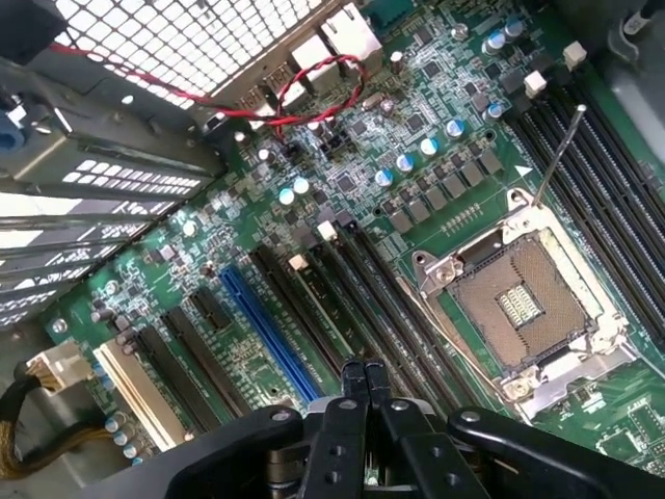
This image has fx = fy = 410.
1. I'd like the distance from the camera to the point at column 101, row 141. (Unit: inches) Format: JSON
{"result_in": 4.9}
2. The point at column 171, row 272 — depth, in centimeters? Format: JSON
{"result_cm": 22.7}
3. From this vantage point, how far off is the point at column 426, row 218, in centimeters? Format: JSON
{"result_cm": 20.8}
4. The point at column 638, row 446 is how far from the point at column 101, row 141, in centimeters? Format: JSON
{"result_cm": 27.6}
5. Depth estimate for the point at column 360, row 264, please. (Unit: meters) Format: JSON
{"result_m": 0.211}
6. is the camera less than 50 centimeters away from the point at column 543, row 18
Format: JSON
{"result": true}
